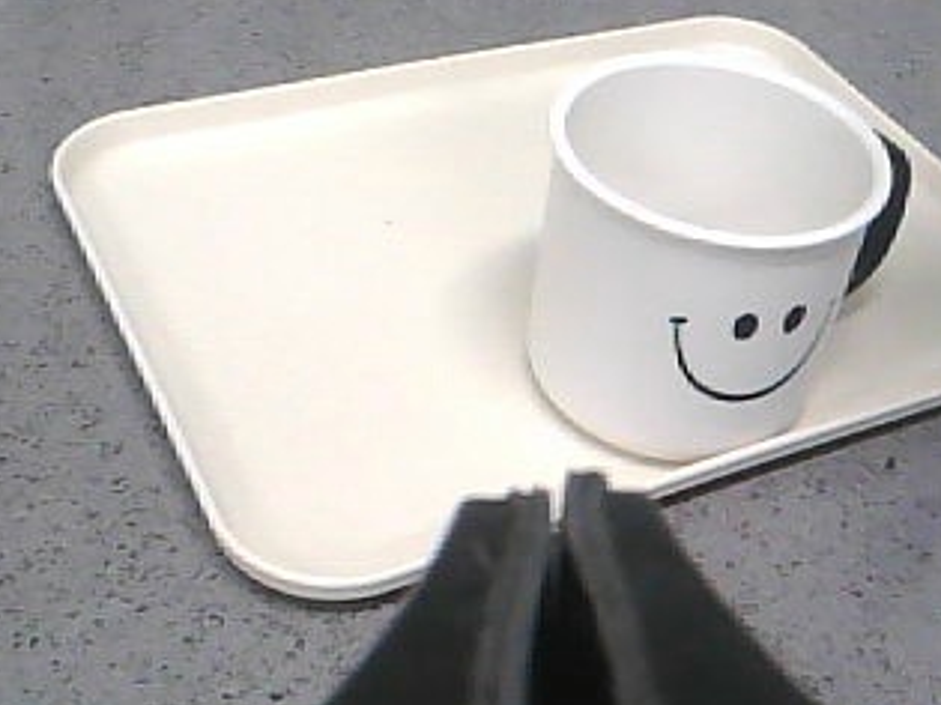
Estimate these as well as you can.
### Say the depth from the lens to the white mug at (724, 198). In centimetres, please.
Roughly 45.2 cm

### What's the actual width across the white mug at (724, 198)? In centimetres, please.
Roughly 8.6 cm

